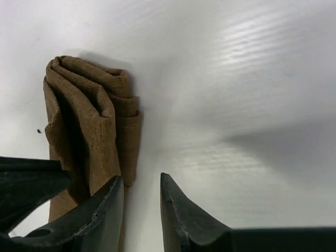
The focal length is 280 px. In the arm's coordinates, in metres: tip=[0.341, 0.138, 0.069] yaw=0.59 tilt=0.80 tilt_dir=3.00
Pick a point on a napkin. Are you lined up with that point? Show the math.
Napkin: at (90, 125)
Spot straight below the gripper: (183, 154)
Offset right in the picture ≈ -0.049 m
Offset up in the picture ≈ 0.021 m
Picture right, in the arm's axes = (cos(yaw), sin(yaw)) = (cos(0.59), sin(0.59)) = (0.831, 0.556)
Picture up, in the arm's axes = (-sin(yaw), cos(yaw)) = (-0.556, 0.831)
Move = offset right * picture right + offset up * picture up = -0.049 * (0.831, 0.556) + 0.021 * (-0.556, 0.831) = (-0.052, -0.010) m
Goal = tip + move = (0.341, 0.138) + (-0.052, -0.010) = (0.289, 0.128) m
Distance to move = sqrt((-0.052)^2 + (-0.010)^2) = 0.053 m
Lined up (within 0.02 m)? 0.053 >= 0.02, so no
